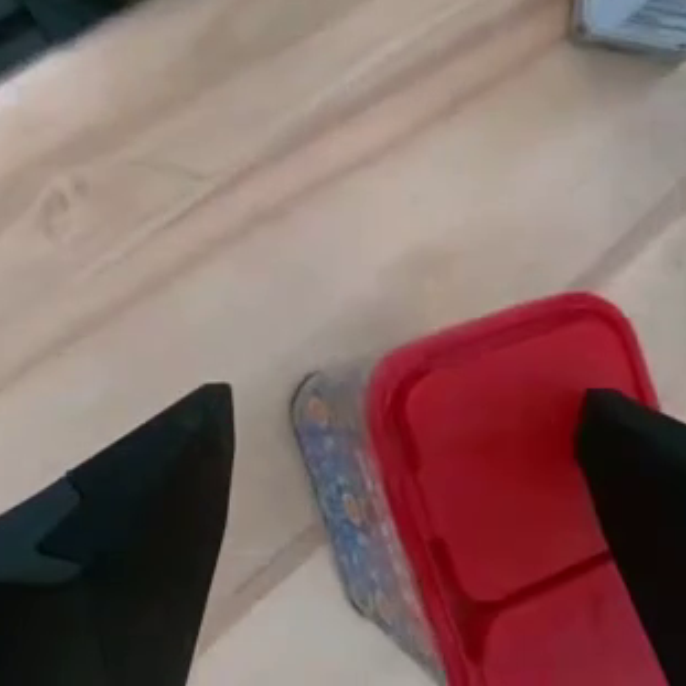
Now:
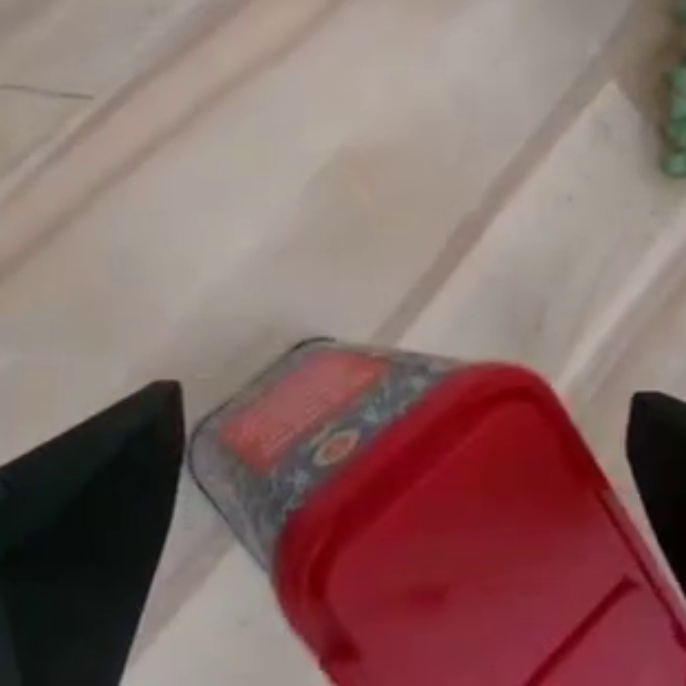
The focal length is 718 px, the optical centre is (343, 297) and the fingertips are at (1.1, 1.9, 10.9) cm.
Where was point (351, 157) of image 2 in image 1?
[425, 254]
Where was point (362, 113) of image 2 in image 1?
[439, 219]
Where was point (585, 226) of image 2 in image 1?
[650, 345]
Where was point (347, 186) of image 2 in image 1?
[419, 279]
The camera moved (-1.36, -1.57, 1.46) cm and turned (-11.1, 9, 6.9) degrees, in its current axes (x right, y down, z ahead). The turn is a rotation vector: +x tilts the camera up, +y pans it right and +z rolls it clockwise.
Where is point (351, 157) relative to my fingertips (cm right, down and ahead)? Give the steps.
In image 1: (425, 254)
Lens distortion: small
With the camera's turn undone = (425, 254) rotated by (11.1, -9, -6.9) degrees = (298, 109)
Shift in x = 298 - 351 = -53 px
Pixels from centre = 298 - 343 = -45 px
Depth = (focal length * move right - pixels from centre * move ahead) / shift = (718 * (-1.36) - (-45) * 1.46) / (-53) = (-976.48 - (-65.7)) / (-53) = -910.78 / (-53) = 17.2 cm
Right of the camera = (x - centre x) * depth / focal length = (351 - 343) * 17.2 / 718 = 0.2 cm
Down from the camera = (y - centre y) * depth / focal length = (157 - 297) * 17.2 / 718 = -3.4 cm
From the fingertips = (right, down, depth) - fingertips = (0.2, -3.4, 17.2) - (1.1, 1.9, 10.9) = (-0.9, -5.3, 6.3) cm
If I closed now, would that point be between the fingertips? no
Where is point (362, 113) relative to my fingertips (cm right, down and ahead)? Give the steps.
In image 1: (439, 219)
Lens distortion: small
With the camera's turn undone = (439, 219) rotated by (11.1, -9, -6.9) degrees = (308, 70)
Shift in x = 308 - 362 = -54 px
Pixels from centre = 308 - 343 = -35 px
Depth = (focal length * move right - pixels from centre * move ahead) / shift = (718 * (-1.36) - (-35) * 1.46) / (-54) = (-976.48 - (-51.1)) / (-54) = -925.38 / (-54) = 17.1 cm
Right of the camera = (x - centre x) * depth / focal length = (362 - 343) * 17.1 / 718 = 0.5 cm
Down from the camera = (y - centre y) * depth / focal length = (113 - 297) * 17.1 / 718 = -4.4 cm
From the fingertips = (right, down, depth) - fingertips = (0.5, -4.4, 17.1) - (1.1, 1.9, 10.9) = (-0.6, -6.3, 6.2) cm
If I closed now, would that point be between the fingertips? no
